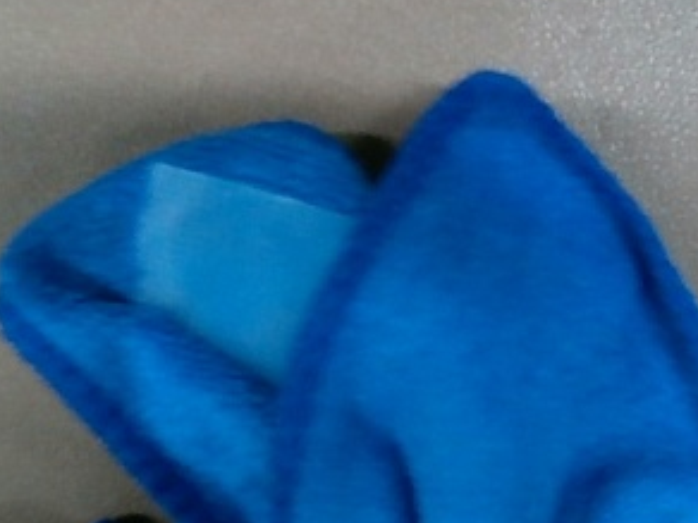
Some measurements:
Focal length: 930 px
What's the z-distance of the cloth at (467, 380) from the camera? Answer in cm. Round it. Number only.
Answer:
12
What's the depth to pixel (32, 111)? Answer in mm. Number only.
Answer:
153
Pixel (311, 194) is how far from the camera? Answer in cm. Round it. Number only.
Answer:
13
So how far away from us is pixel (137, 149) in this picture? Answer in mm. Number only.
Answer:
152
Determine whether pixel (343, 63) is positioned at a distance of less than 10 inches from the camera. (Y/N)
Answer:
Y
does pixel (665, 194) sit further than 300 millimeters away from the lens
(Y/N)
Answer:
N
